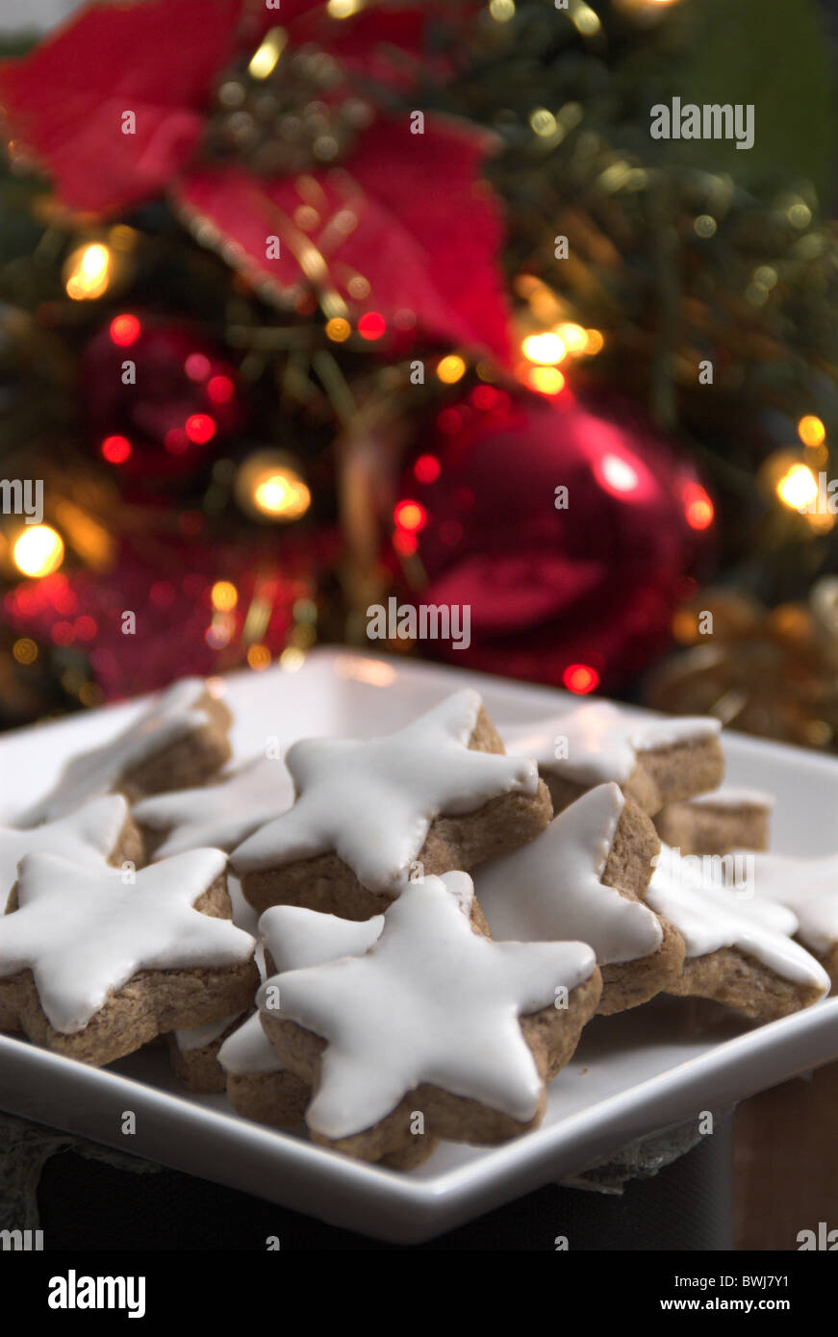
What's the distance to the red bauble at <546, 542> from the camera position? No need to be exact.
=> Its depth is about 20 inches.
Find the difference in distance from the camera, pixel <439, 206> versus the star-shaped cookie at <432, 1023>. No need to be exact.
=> I'd say 6 inches.
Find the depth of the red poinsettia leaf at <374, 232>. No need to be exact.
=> Maybe 20 inches.
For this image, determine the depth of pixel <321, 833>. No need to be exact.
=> Close to 15 inches.
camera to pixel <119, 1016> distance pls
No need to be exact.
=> Roughly 14 inches from the viewpoint.
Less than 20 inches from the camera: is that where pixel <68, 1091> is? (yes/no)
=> yes
